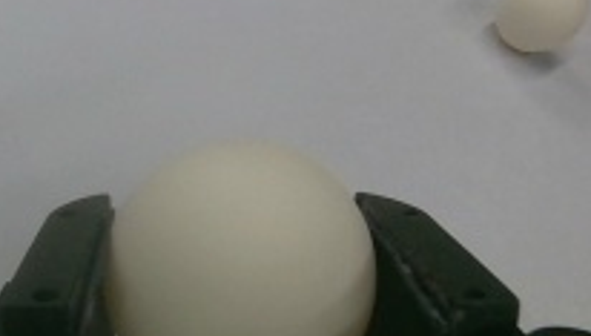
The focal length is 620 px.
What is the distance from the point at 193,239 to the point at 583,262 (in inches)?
9.52

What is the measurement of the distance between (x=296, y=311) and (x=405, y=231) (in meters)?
0.018

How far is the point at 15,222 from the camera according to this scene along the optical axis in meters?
0.202

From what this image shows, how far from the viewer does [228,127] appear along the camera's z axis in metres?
0.260

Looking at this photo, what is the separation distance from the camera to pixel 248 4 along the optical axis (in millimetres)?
312

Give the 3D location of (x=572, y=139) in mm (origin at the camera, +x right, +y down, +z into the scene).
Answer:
(126, -12, 321)

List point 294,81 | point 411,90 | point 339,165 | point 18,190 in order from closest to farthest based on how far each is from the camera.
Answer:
1. point 18,190
2. point 339,165
3. point 294,81
4. point 411,90

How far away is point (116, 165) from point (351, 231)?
171 mm

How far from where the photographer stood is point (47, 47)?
10.05 inches

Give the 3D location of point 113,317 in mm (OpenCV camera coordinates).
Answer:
(-27, 23, 90)

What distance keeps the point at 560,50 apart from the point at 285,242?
33.1 cm

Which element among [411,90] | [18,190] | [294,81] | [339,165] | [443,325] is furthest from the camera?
[411,90]

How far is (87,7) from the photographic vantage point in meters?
0.276

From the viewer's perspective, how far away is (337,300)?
0.240ft

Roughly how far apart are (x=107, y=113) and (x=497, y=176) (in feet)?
0.556

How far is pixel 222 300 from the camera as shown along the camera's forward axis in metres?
0.070

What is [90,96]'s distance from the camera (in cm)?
24.7

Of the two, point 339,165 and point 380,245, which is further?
point 339,165

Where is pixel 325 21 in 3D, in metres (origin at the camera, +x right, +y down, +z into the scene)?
(0.013, -0.072, 0.321)

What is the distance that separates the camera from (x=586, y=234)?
0.286 m

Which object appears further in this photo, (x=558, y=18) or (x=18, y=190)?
(x=558, y=18)

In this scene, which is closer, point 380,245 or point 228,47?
point 380,245
